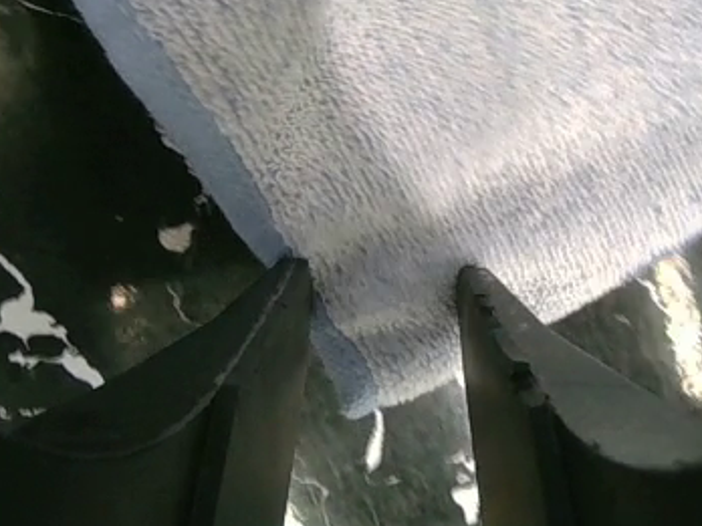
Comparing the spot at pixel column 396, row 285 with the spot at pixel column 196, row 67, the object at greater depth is the spot at pixel column 396, row 285.
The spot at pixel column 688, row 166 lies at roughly 15.1 centimetres from the camera.
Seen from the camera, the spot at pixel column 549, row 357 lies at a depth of 9.8 centimetres.
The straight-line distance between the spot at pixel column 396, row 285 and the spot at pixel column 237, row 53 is 5.2 centimetres.
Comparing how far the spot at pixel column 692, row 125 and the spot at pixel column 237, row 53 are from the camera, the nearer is the spot at pixel column 237, row 53.
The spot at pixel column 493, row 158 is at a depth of 14.2 centimetres.
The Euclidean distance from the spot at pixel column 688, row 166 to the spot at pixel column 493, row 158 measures 4.2 centimetres.
